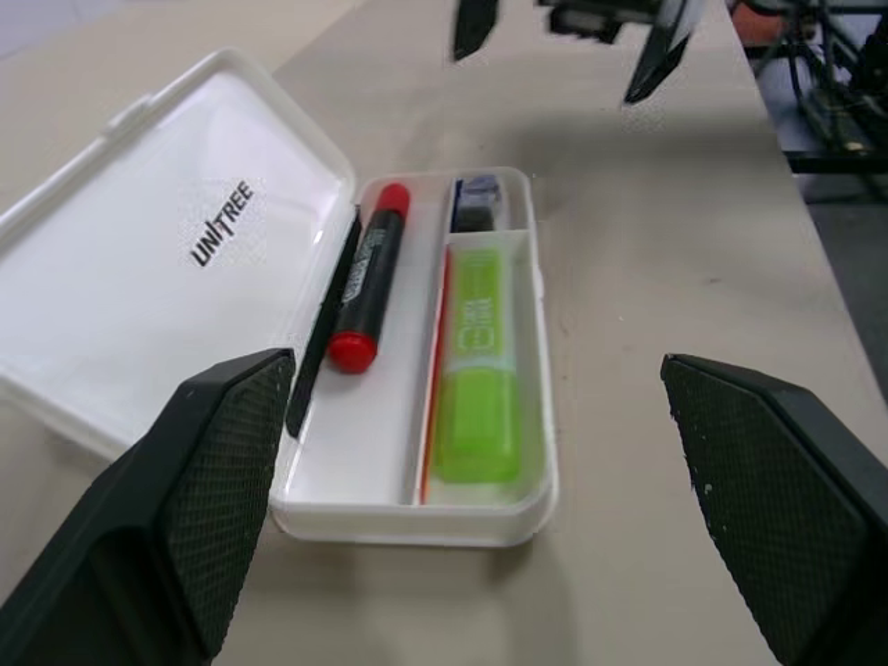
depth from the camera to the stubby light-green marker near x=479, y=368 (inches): 7.2
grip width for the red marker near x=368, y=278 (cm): 1.7
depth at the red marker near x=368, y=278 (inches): 8.9
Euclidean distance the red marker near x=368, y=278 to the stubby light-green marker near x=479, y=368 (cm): 7.0
